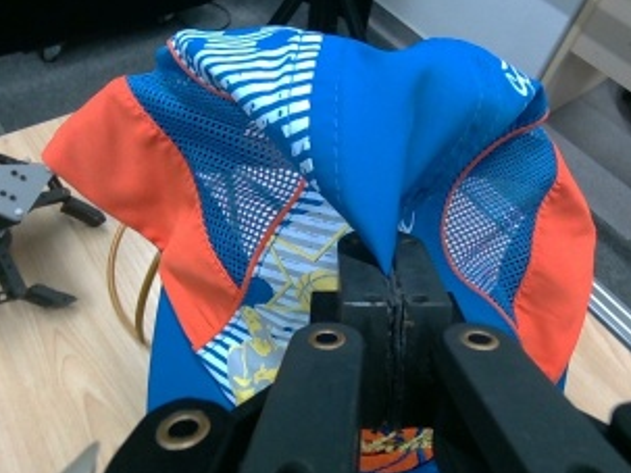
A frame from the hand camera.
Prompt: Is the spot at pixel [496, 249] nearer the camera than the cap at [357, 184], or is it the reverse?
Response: the cap at [357, 184]

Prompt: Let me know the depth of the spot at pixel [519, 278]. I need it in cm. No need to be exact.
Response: Roughly 13 centimetres.

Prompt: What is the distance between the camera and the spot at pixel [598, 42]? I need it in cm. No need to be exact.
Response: Around 123 centimetres.

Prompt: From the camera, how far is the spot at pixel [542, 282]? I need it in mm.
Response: About 131 millimetres.

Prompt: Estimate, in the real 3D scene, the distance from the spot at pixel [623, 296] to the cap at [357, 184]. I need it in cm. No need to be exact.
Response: roughly 142 centimetres

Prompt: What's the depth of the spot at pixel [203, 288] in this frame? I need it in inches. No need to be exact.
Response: 5 inches.

